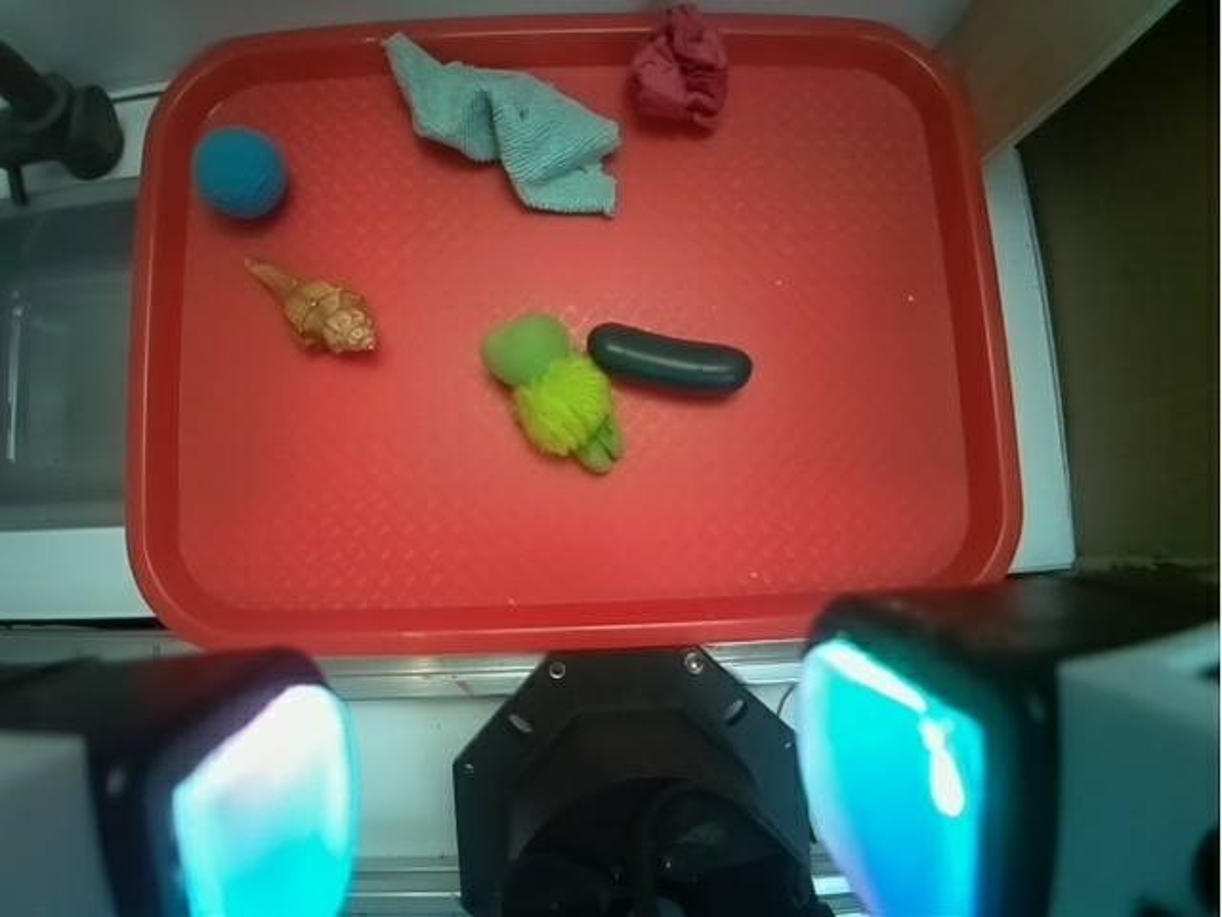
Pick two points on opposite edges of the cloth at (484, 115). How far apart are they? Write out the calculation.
Real span ≈ 12.8 cm
Edge pixels: (389, 61), (615, 189)
Span in pixels = sqrt((615 - 389)^2 + (189 - 61)^2) = 260 px
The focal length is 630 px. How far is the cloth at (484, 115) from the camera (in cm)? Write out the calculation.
Depth = focal length * real span / span in pixels = 630 * 12.8 / 260 = 31.0 cm
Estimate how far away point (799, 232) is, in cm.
31.2
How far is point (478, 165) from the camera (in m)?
0.308
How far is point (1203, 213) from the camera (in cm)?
21.6
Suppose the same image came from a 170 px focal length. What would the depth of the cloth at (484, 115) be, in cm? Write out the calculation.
Depth = focal length * real span / span in pixels = 170 * 12.8 / 260 = 8.4 cm
